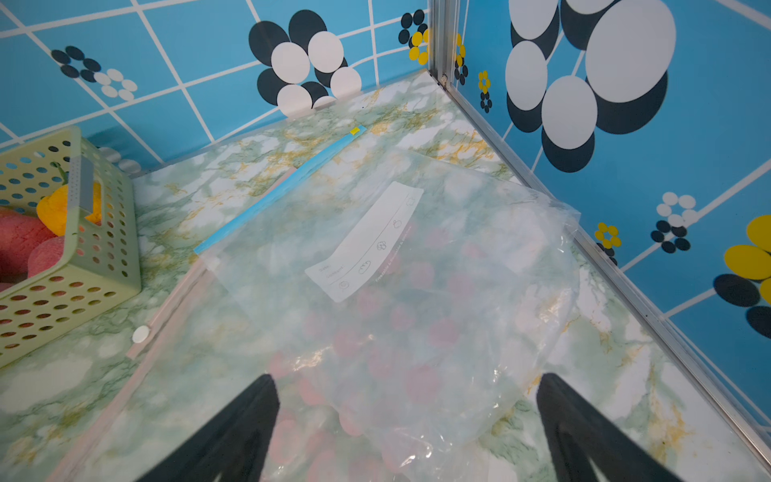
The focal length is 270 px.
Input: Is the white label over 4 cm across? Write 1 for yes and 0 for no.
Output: 1
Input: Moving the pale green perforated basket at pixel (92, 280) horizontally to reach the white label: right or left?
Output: Right
